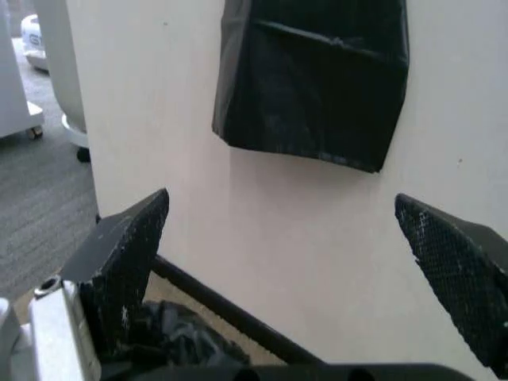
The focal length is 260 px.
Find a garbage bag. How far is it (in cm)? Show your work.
Position in the image: (313, 73)
Endpoints: (220, 70), (405, 87)
Size in the image = √((405 − 220)² + (87 − 70)²) = 186 px
Actual size ≈ 25.0 cm
Depth = focal length × actual size ÷ size in the image = 260 × 25.0 ÷ 186 = 34.9 cm
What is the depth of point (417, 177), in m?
0.369
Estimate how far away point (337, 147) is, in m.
0.365
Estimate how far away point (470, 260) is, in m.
0.080
